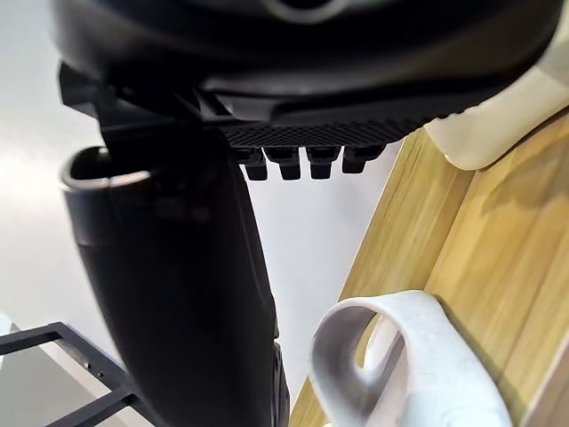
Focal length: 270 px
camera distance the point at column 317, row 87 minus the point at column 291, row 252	-29.1 cm.
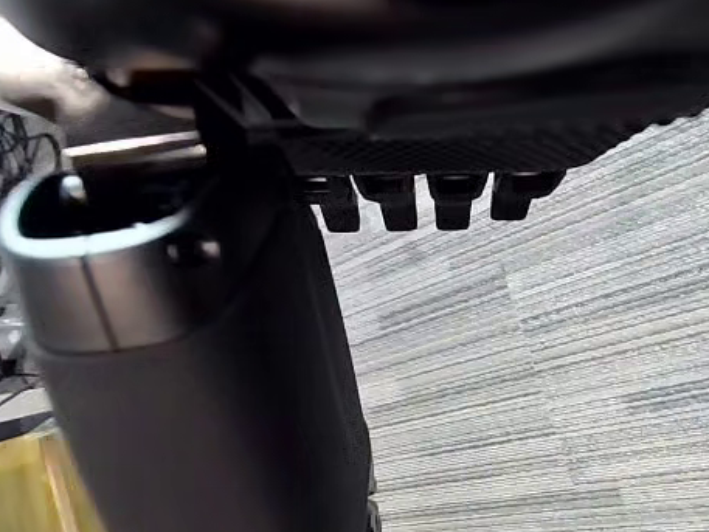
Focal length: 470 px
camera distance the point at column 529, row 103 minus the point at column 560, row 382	-52.0 cm.
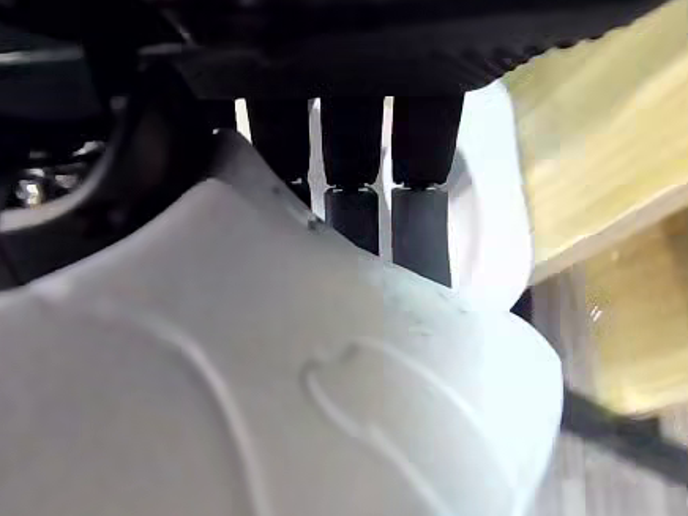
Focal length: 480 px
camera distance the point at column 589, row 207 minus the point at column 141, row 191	22.1 cm.
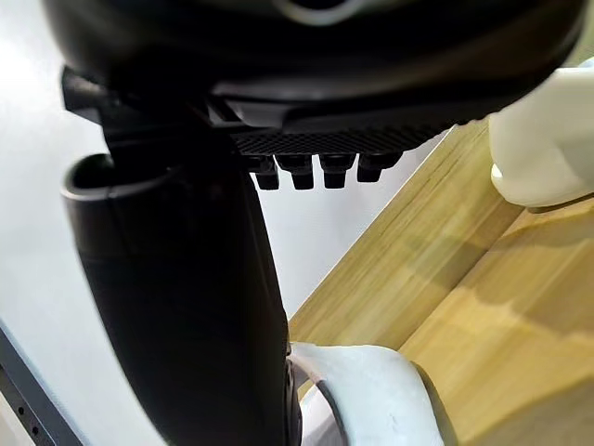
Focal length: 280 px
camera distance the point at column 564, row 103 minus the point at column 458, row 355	-3.9 cm.
